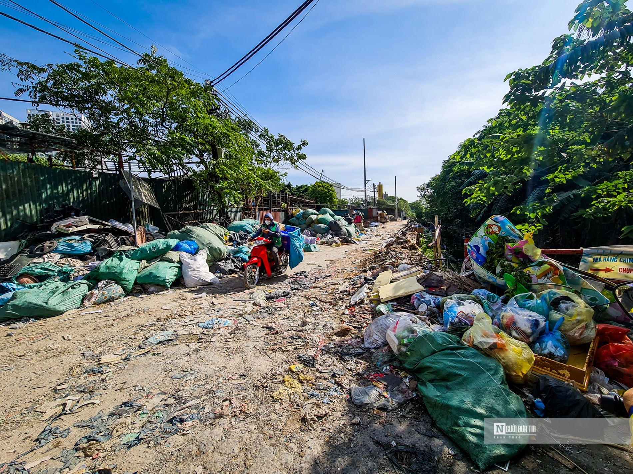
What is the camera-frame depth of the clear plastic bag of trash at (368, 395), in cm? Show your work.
Edge pixels: (350, 392), (390, 399)
Physical size across the view: about 31.1 cm
Apparent size = sqrt((390 - 350)^2 + (399 - 392)^2) = 41 px
Focal length: about 270 px
Distance = focal length * physical size / apparent size = 270 * 31.1 / 41 = 204.8 cm
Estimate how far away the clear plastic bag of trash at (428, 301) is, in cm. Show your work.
Edge pixels: (410, 300), (441, 300)
Physical size across the view: about 38.1 cm
Apparent size = 441 - 410 = 31 px
Distance = focal length * physical size / apparent size = 270 * 38.1 / 31 = 331.8 cm
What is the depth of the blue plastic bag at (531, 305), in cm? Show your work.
Edge pixels: (513, 297), (549, 312)
Physical size across the view: about 37.6 cm
Apparent size = sqrt((549 - 513)^2 + (312 - 297)^2) = 39 px
Distance = focal length * physical size / apparent size = 270 * 37.6 / 39 = 260.3 cm
